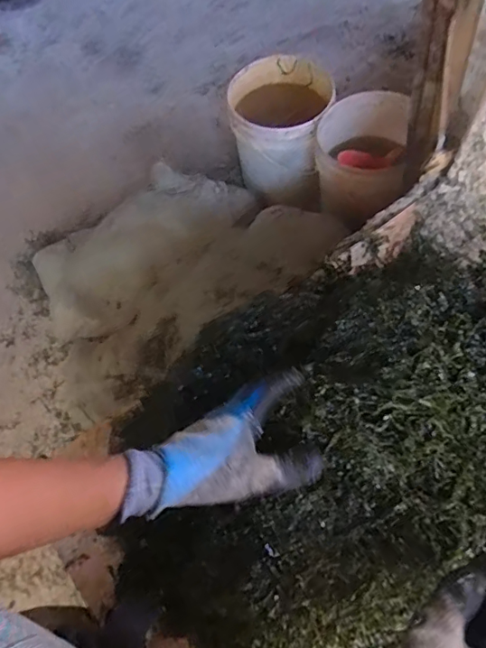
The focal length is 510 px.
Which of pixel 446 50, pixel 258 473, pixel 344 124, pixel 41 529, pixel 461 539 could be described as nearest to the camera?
pixel 41 529

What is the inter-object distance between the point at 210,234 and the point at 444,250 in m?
0.755

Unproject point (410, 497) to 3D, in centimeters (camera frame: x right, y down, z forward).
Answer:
(15.6, 16.2, 47.4)

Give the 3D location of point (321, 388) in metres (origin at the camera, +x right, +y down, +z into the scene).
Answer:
(0.079, 0.065, 0.514)

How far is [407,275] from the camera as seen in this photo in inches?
27.65

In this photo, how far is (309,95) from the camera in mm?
1590

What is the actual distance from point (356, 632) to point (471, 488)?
0.178 m

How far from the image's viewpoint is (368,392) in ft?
1.655

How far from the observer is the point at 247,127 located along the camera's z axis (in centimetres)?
146.4

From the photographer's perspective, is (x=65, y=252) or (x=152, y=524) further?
(x=65, y=252)

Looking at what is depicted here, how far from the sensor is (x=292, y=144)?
4.749ft

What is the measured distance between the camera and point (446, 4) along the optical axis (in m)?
0.683

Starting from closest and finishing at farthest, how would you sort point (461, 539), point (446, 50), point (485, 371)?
point (461, 539) < point (485, 371) < point (446, 50)

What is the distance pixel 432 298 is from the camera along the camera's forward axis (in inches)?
23.77

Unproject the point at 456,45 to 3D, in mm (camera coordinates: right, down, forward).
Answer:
(289, -376, 689)

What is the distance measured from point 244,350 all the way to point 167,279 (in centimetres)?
79.9

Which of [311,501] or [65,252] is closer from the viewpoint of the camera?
[311,501]

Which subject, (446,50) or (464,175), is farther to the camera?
(464,175)

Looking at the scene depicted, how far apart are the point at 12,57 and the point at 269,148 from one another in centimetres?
151.9

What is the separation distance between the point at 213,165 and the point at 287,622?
1.595m

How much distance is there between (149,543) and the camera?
58.2 cm

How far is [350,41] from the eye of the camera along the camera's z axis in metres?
2.224

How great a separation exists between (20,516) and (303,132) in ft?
4.167
